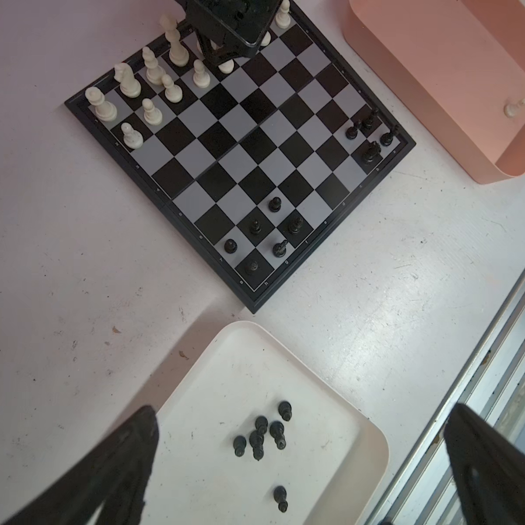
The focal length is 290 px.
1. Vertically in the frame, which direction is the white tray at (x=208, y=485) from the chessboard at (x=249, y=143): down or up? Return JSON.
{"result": "down"}
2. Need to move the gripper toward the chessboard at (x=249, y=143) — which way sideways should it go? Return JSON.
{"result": "left"}
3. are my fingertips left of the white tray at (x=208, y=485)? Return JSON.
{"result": false}
